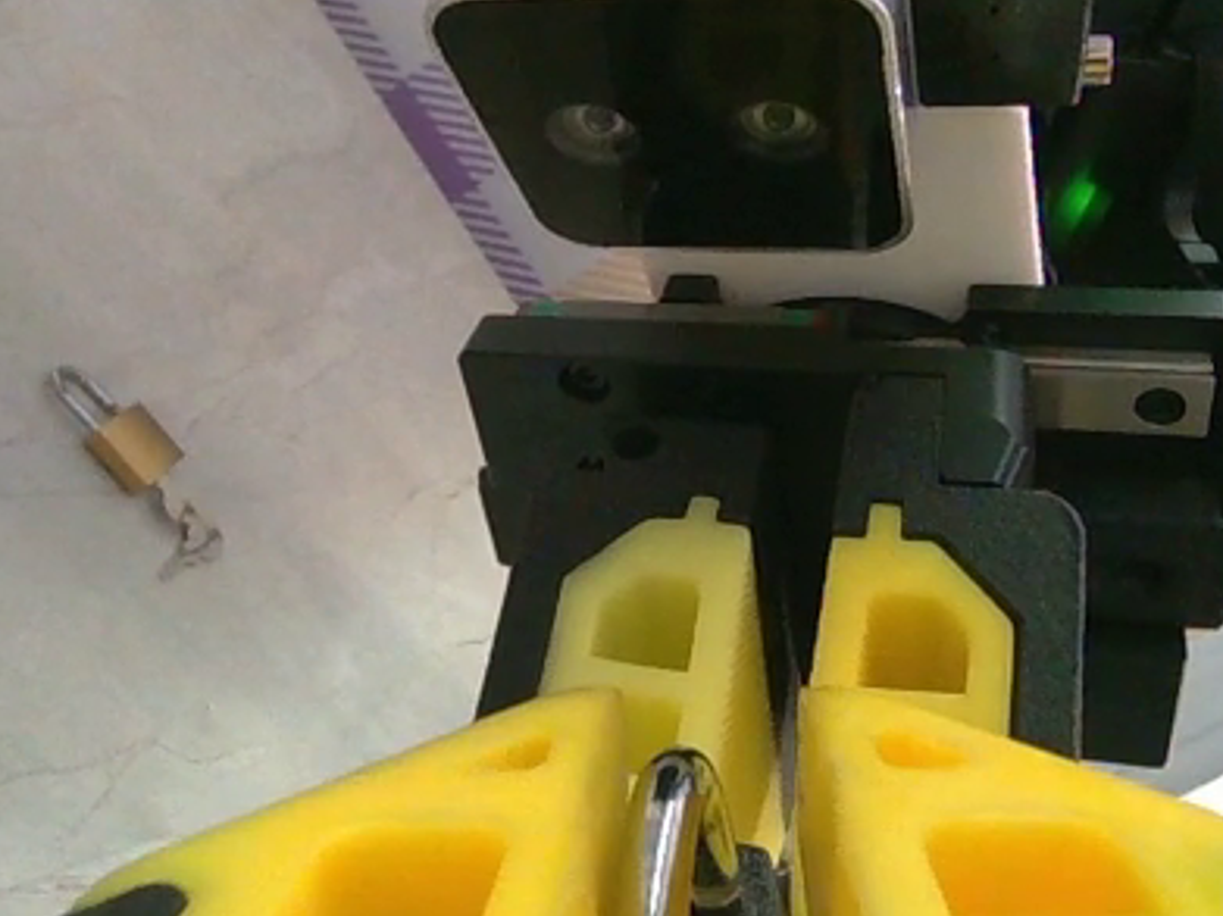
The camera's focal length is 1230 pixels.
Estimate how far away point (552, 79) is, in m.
0.114
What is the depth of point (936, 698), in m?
0.115
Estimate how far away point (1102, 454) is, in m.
0.155
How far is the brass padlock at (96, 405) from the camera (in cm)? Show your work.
Physical size ≈ 5.1 cm
Edges: (61, 366), (161, 479)
Size in the image = √((161 - 61)² + (479 - 366)²) = 151 px
Depth = focal length · physical size / size in the image = 1230 · 5.1 / 151 = 41.5 cm
